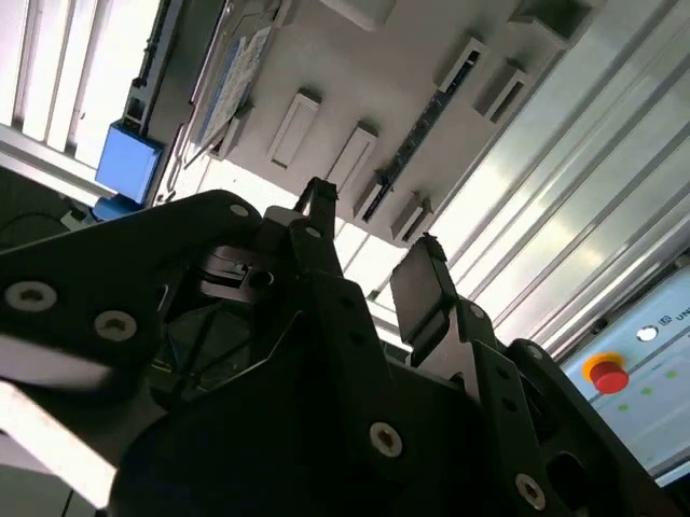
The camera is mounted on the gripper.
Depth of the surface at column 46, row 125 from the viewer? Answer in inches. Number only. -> 12.7
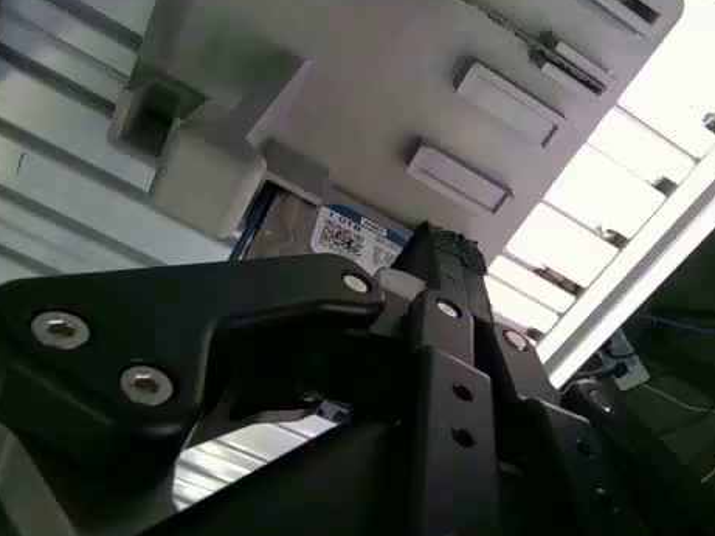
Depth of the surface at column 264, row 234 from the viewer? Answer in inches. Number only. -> 10.5
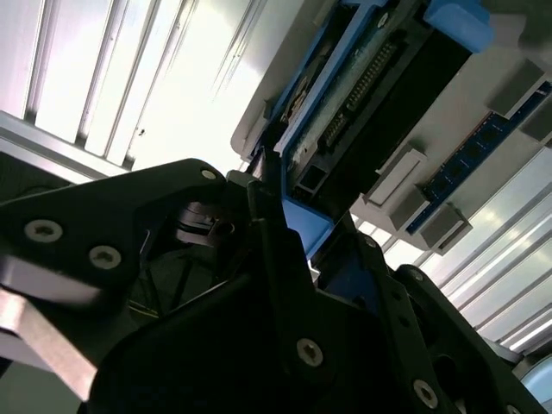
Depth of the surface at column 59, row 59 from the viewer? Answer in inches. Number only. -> 9.6
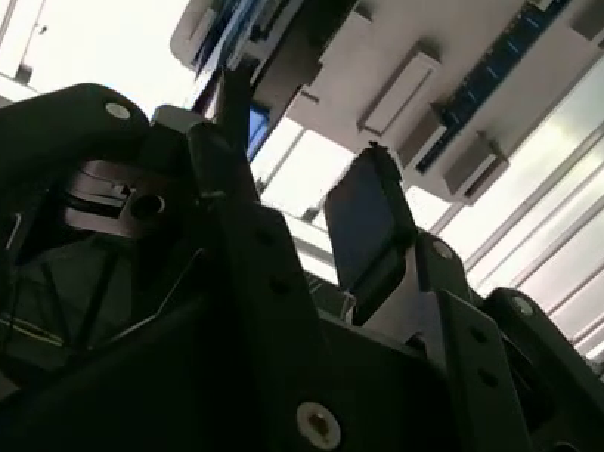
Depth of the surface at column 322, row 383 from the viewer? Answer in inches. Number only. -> 2.8
